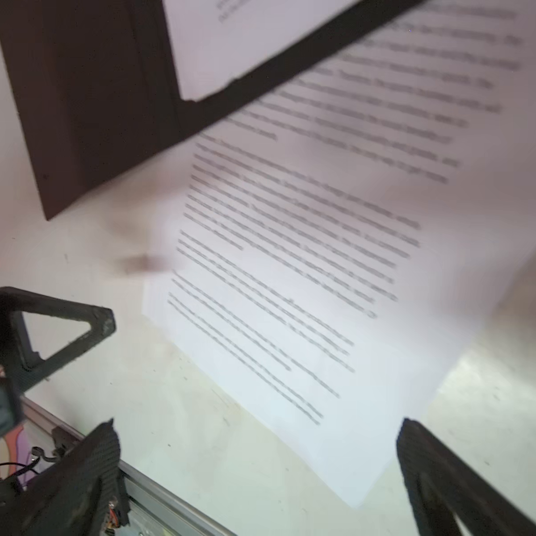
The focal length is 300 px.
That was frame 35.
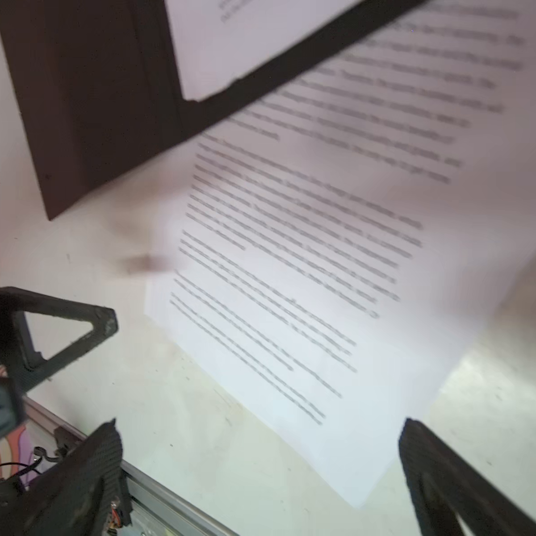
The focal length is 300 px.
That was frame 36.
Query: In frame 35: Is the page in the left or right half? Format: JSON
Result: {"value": "right"}
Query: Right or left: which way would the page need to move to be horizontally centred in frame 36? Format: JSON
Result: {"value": "left"}
